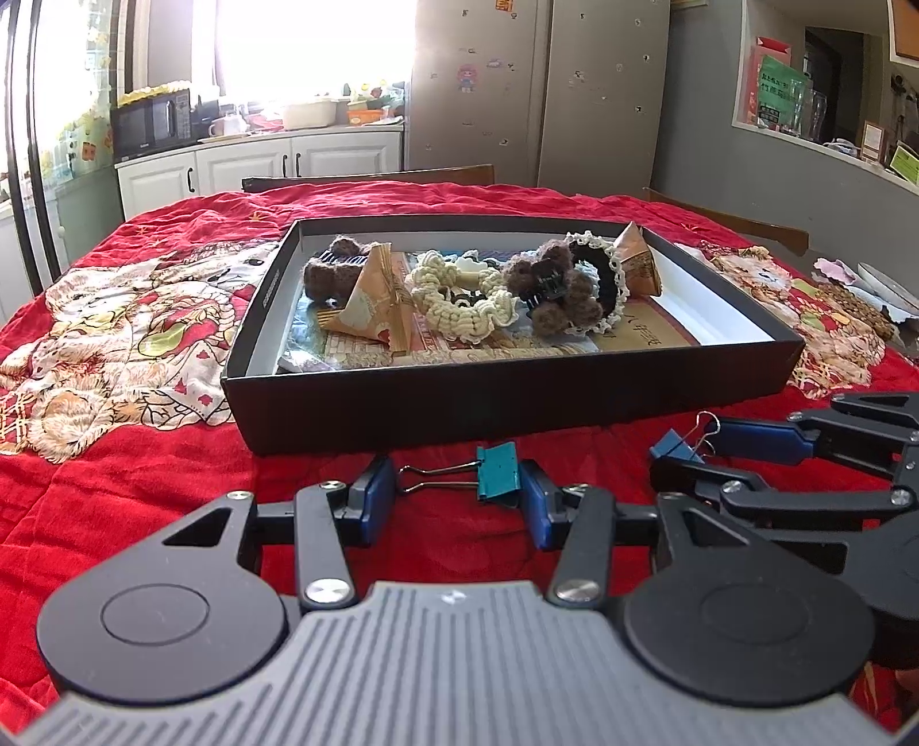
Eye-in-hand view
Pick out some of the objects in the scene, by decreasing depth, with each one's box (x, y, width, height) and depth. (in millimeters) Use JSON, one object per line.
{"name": "black microwave", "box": [111, 89, 85, 72], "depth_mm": 1304}
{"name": "gray refrigerator", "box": [406, 0, 264, 196], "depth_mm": 1204}
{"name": "wooden chair", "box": [645, 188, 164, 69], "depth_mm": 727}
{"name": "wooden chair", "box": [242, 164, 253, 29], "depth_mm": 711}
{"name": "brown snack packet", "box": [614, 222, 48, 74], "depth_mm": 293}
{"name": "cream scrunchie", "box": [407, 251, 111, 93], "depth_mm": 233}
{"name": "brown snack packet", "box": [319, 243, 95, 110], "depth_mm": 221}
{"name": "black box", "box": [222, 215, 582, 240], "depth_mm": 190}

